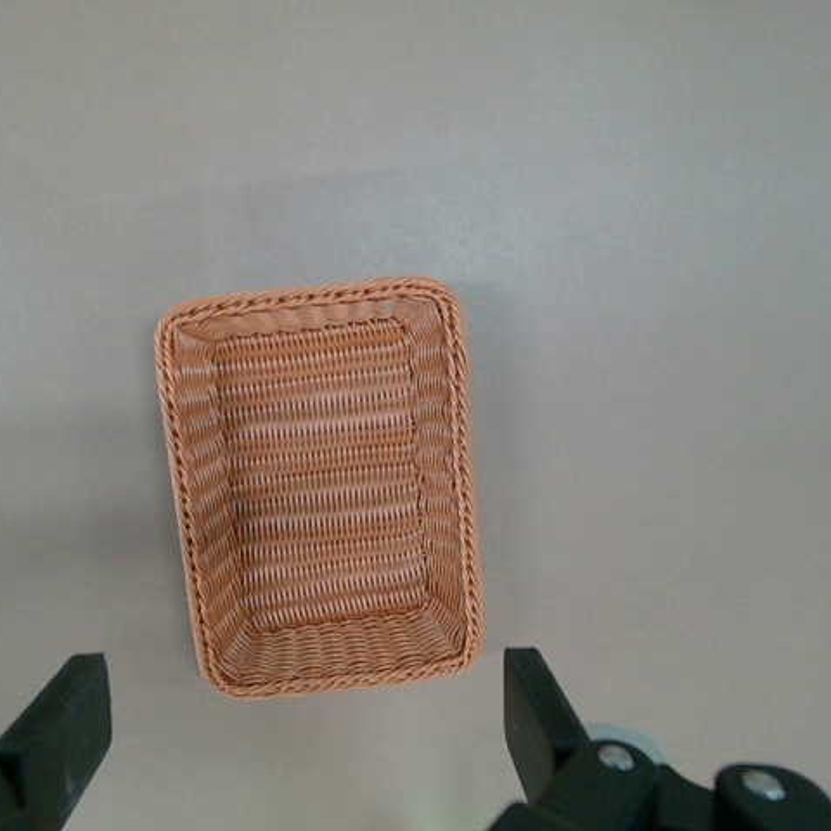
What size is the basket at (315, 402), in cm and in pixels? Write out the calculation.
Real size: about 33.7 cm
Edge pixels: (304, 289), (345, 685)
Size in pixels = sqrt((345 - 304)^2 + (685 - 289)^2) = 398 px
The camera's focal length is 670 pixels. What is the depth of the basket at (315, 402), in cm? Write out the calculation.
Distance from the camera = focal length * real size / size in pixels = 670 * 33.7 / 398 = 56.7 cm
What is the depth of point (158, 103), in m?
0.554
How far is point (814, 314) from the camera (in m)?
0.591
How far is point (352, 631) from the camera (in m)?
0.623
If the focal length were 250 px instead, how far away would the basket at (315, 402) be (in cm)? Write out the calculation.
Distance from the camera = focal length * real size / size in pixels = 250 * 33.7 / 398 = 21.2 cm
